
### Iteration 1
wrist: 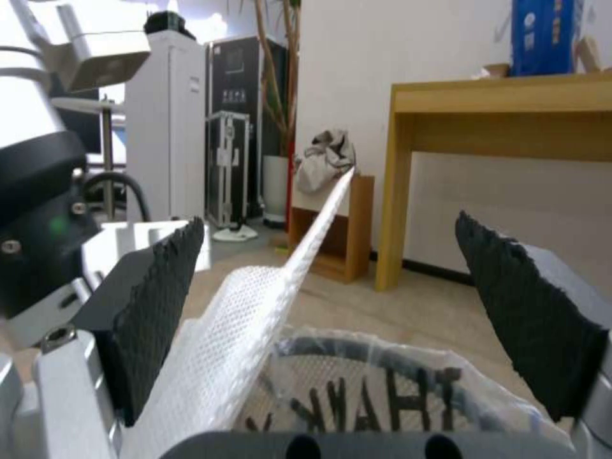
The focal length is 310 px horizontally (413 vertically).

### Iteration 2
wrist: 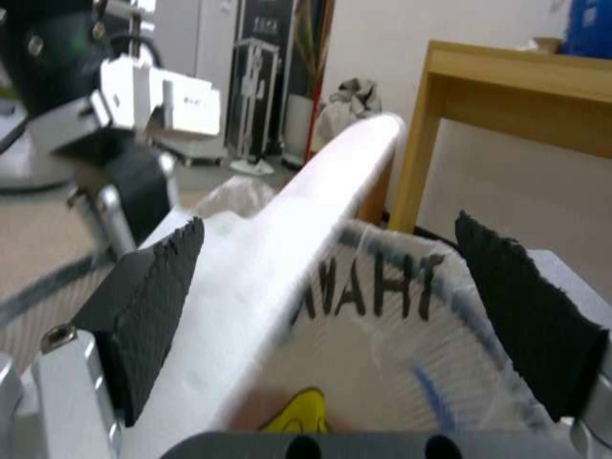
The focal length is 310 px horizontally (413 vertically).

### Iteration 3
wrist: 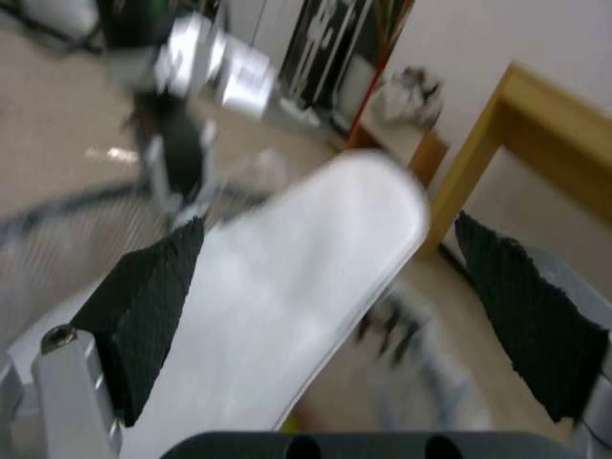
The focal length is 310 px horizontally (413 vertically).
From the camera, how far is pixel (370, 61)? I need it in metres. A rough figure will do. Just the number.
2.6
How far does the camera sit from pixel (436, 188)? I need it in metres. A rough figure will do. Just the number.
1.9
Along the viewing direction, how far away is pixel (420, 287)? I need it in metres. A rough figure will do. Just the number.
1.4
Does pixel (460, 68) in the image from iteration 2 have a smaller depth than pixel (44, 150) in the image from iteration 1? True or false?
false
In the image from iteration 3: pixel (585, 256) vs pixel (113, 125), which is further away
pixel (585, 256)
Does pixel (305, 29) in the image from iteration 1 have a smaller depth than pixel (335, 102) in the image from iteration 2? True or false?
false
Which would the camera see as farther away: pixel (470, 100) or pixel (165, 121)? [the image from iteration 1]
pixel (165, 121)
